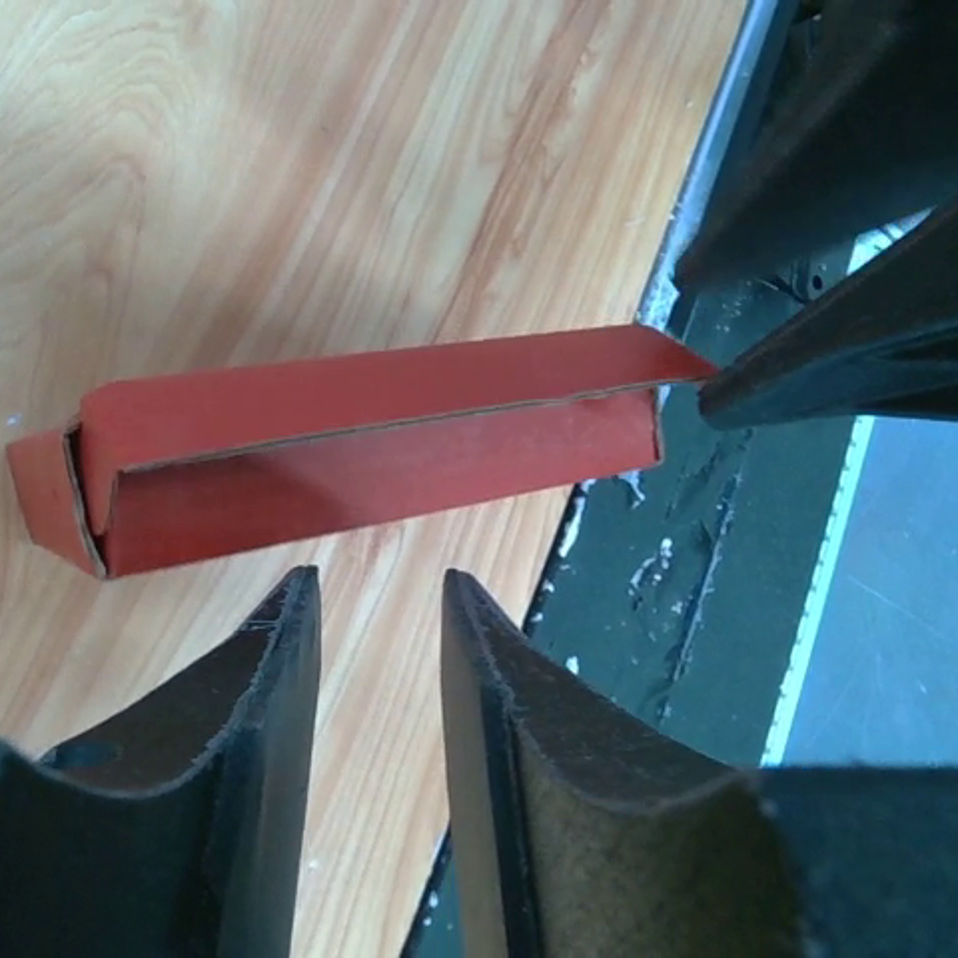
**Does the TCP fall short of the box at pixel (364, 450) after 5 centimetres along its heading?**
no

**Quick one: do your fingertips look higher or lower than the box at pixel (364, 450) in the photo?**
lower

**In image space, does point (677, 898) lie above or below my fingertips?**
below

